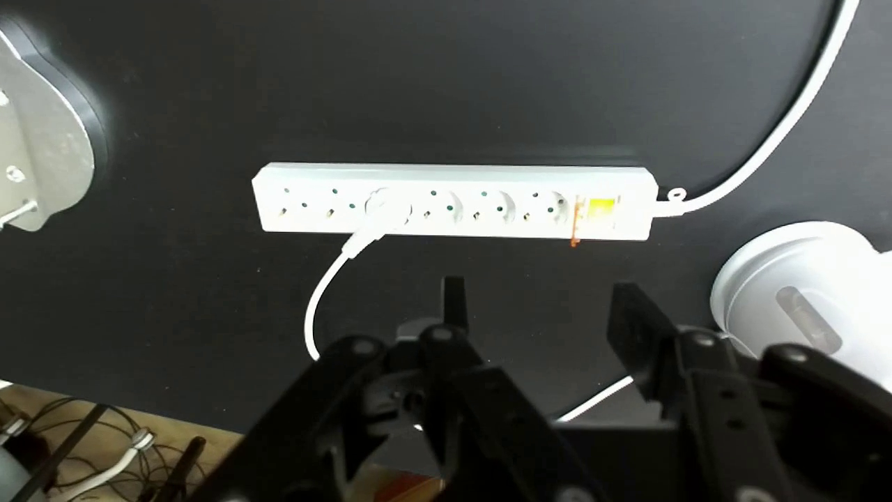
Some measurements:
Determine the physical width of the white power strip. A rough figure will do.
approx. 2 inches
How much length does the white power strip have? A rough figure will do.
approx. 13 inches
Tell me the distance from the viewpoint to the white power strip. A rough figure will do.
approx. 17 inches
